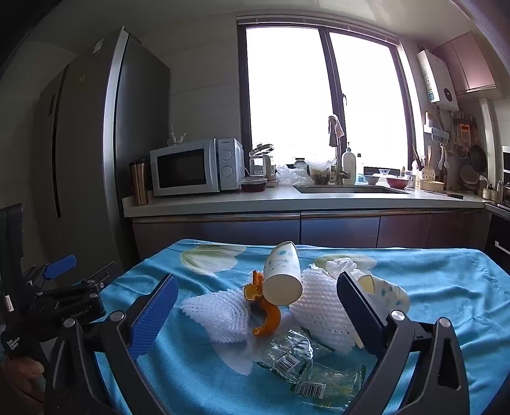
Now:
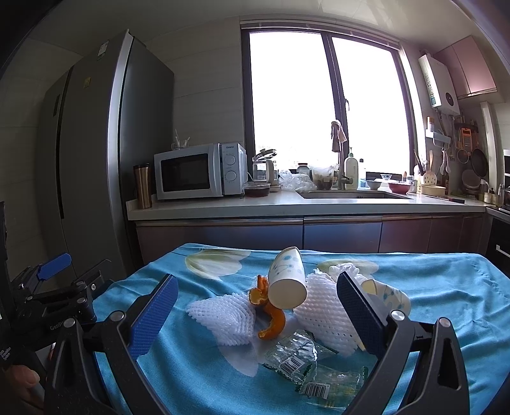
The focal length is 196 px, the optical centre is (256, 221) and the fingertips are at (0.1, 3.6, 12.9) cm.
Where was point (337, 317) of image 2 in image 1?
[334, 314]
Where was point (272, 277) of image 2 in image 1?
[266, 272]
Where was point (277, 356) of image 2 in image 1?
[272, 354]
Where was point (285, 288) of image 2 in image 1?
[281, 284]
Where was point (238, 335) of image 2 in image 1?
[232, 332]
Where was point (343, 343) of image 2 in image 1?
[340, 340]
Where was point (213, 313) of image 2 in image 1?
[206, 310]
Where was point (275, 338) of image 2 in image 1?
[270, 335]
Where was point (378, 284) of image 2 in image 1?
[376, 280]
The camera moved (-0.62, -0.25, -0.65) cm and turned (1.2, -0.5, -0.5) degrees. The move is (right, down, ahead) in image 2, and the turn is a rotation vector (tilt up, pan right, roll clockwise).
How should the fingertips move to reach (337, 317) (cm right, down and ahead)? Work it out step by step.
Match in image 1: (334, 314)
Lens distortion: too large to triangulate
Depth ≈ 19.4 cm
Right of the camera ≈ 9.4 cm
Down from the camera ≈ 11.2 cm
Offset = (right, down, depth) − fingertips = (9.4, 11.2, 19.4) − (0.1, 3.6, 12.9) = (9.3, 7.6, 6.5) cm
Between the fingers? no
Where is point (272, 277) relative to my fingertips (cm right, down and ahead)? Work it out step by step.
Match in image 1: (266, 272)
Lens distortion: small
Corrected for the turn = (266, 272) rotated by (-1.2, 0.5, 0.5) degrees = (267, 277)
Disparity in x = 267 − 272 = -5 px, too small to triangulate
Depth ≈ 25.8 cm
Right of the camera ≈ 2.1 cm
Down from the camera ≈ 7.7 cm
Offset = (right, down, depth) − fingertips = (2.1, 7.7, 25.8) − (0.1, 3.6, 12.9) = (2.0, 4.1, 12.9) cm
Between the fingers? no
